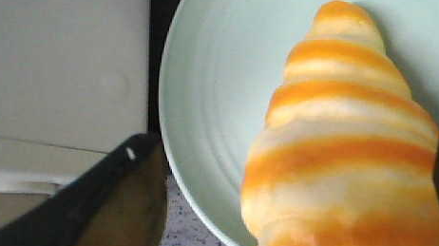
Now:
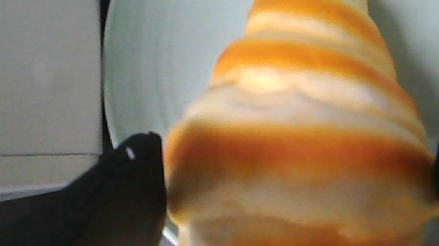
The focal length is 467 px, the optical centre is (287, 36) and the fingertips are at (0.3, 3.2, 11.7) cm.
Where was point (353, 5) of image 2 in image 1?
[371, 46]
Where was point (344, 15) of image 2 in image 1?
[364, 56]
